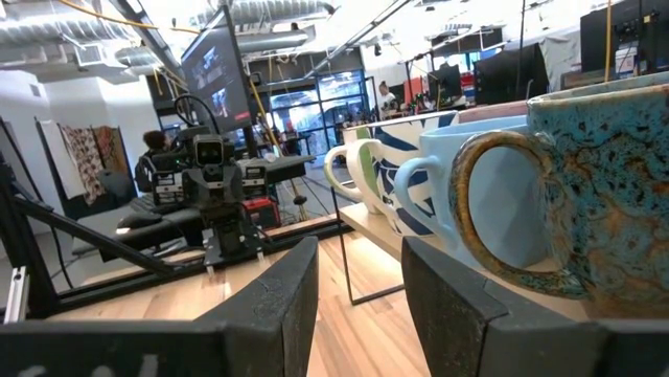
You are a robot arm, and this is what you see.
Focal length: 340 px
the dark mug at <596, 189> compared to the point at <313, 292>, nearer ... point at <313, 292>
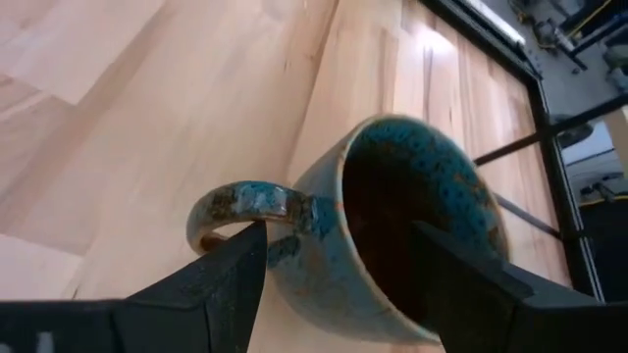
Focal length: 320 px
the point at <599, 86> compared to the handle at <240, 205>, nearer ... handle at <240, 205>
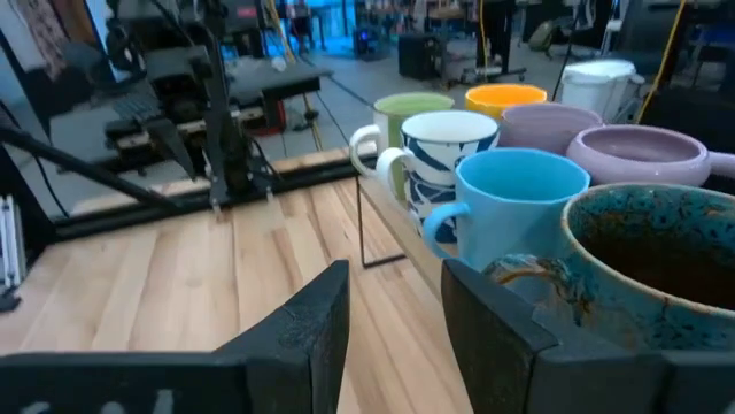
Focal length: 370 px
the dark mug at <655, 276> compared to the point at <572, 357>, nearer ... point at <572, 357>
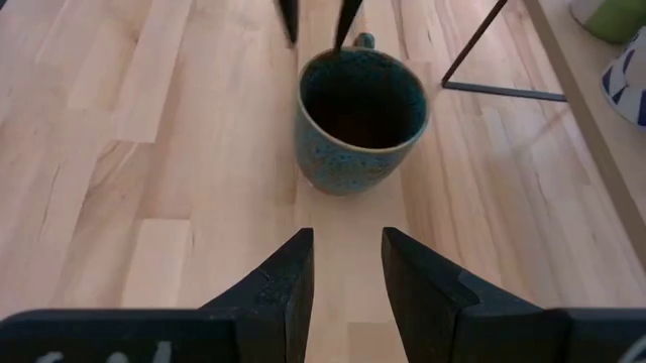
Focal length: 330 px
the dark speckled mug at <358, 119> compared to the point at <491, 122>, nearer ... dark speckled mug at <358, 119>
